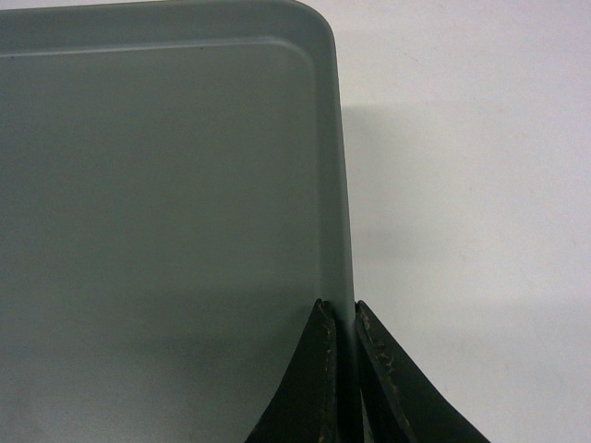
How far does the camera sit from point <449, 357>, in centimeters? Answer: 16
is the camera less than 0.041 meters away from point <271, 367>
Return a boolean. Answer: False
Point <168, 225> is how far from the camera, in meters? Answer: 0.12
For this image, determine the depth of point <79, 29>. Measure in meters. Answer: 0.15
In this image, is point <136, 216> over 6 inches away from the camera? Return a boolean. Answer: False
